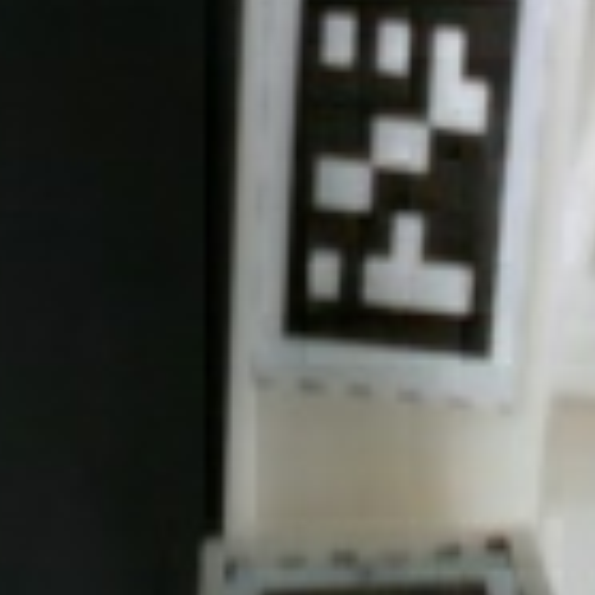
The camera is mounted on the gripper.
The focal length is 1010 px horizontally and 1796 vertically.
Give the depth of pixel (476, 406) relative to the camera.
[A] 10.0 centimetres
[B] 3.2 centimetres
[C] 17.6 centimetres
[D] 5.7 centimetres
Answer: A
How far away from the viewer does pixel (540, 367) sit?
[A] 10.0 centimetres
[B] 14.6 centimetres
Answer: A
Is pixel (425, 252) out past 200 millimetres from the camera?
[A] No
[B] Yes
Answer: A
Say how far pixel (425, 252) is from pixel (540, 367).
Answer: 1.3 centimetres
